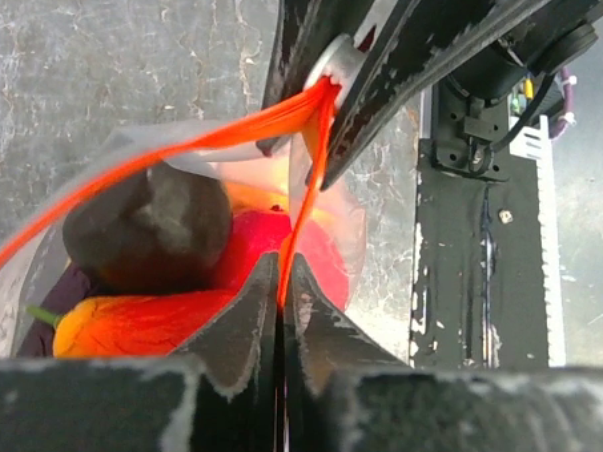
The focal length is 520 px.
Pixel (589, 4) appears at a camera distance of 321 mm.
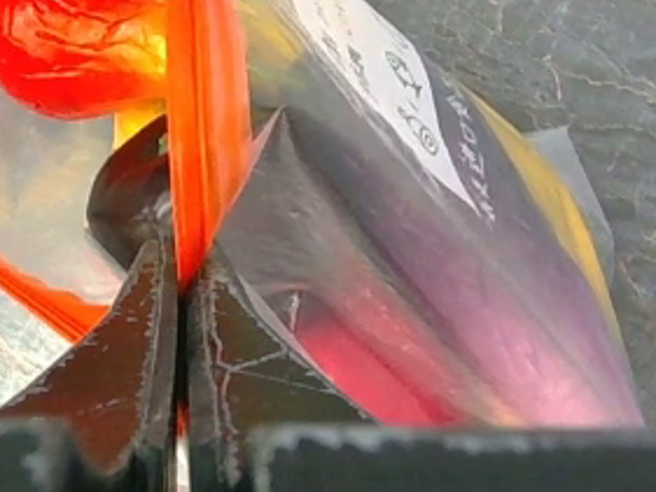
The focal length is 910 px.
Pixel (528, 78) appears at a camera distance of 351 mm.
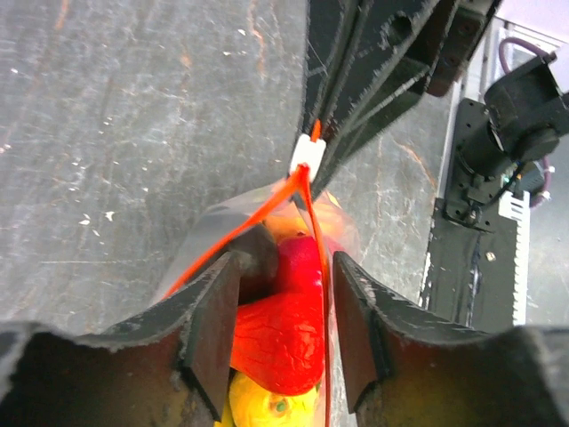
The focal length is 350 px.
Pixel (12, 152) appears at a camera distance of 378 mm.
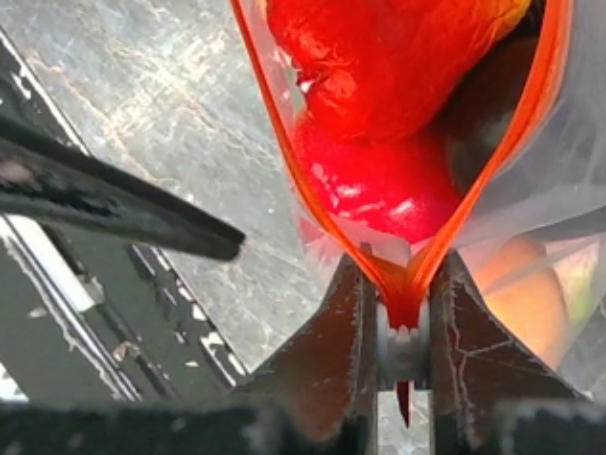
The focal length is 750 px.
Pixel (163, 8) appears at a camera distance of 395 mm.
